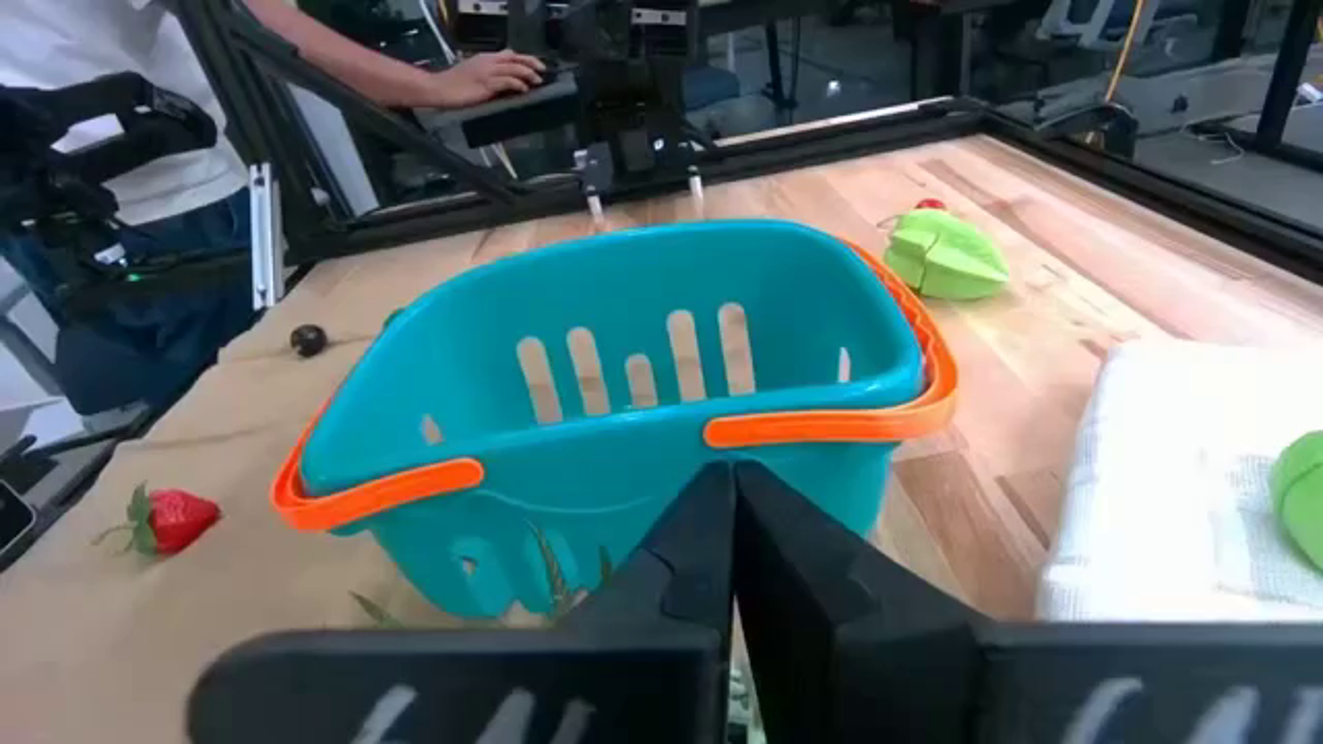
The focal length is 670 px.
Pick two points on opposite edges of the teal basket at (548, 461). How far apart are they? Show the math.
Physical span ≈ 22.8 cm
Edges: (274, 496), (935, 333)
Span in pixels = √((935 − 274)² + (496 − 333)²) = 681 px
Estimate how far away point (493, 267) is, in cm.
33.0
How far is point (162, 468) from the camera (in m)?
0.409
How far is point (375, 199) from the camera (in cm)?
82.7
